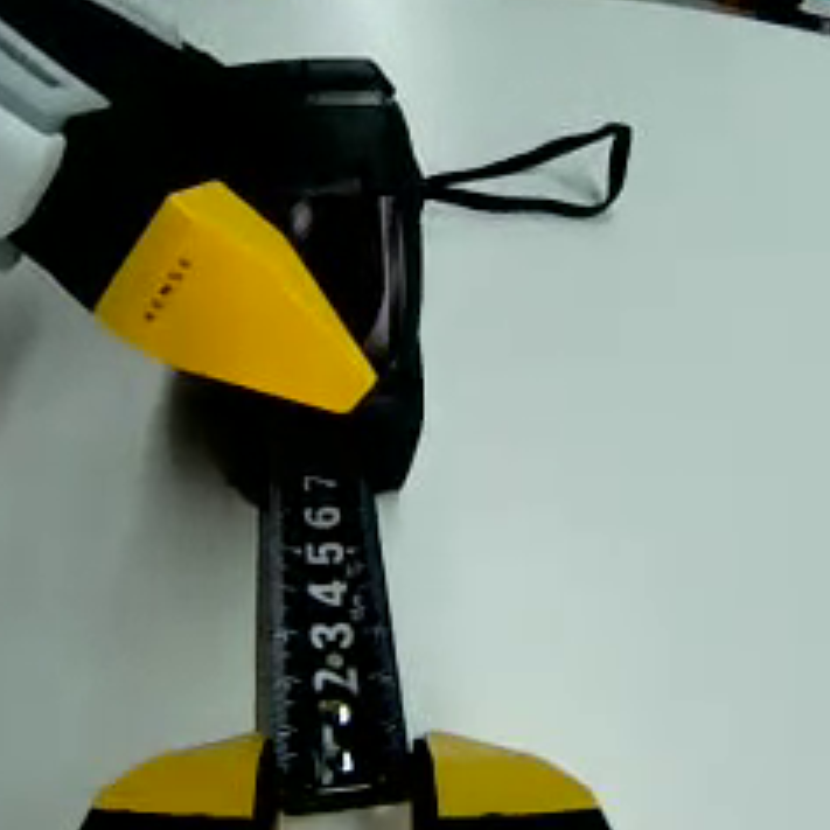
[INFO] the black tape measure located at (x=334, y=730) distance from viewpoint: 11.2 centimeters.
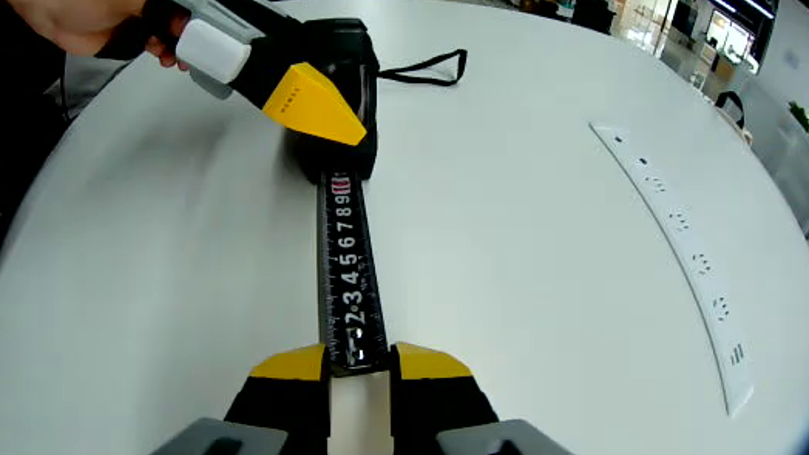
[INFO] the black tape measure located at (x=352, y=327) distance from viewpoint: 11.8 centimeters.
